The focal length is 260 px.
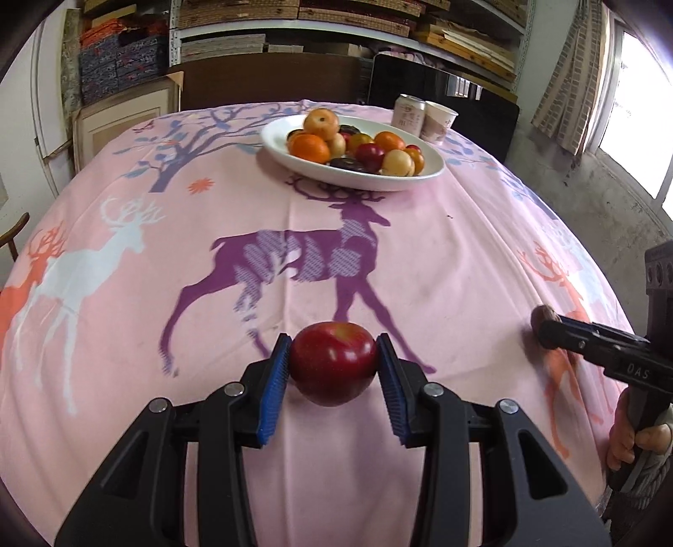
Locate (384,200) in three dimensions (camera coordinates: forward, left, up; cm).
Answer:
(27.5, -5.7, 8.5)

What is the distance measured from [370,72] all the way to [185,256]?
125.0cm

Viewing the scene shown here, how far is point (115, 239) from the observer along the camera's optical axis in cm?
18.3

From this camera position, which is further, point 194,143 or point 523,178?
point 523,178

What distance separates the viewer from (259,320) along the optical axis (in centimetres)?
16.2

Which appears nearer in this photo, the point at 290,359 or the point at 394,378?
the point at 394,378

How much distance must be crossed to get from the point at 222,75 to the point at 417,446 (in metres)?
1.306

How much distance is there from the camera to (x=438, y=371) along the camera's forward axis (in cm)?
15.1

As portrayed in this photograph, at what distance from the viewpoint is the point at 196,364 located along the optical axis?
13.4 cm

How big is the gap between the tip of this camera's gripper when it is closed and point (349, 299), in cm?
5.7

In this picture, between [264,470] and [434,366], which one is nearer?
[264,470]

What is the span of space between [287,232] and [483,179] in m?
0.360

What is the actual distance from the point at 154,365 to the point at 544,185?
180.6 cm

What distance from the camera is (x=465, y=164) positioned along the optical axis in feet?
1.329

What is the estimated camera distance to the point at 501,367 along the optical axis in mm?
153

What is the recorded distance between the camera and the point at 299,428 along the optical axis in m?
0.119

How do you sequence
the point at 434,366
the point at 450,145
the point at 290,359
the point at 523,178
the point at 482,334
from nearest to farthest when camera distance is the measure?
the point at 290,359, the point at 434,366, the point at 482,334, the point at 450,145, the point at 523,178

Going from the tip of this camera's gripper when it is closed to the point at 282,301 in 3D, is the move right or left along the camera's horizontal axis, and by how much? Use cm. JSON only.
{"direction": "left", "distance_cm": 3.4}

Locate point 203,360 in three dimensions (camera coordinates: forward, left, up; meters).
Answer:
(0.136, 0.078, -0.050)

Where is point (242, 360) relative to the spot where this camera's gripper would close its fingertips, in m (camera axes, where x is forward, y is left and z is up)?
(0.011, 0.053, -0.015)

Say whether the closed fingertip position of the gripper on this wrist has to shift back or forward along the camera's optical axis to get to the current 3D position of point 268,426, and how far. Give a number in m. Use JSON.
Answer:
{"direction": "back", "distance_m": 0.060}

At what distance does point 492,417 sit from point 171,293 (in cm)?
19.9

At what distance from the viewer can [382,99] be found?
970 mm

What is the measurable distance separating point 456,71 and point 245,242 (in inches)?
60.12

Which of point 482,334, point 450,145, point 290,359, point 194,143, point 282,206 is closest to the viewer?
point 290,359

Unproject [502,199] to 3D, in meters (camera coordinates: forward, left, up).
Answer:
(0.329, -0.267, 0.122)

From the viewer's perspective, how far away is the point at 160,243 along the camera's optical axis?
19.2cm
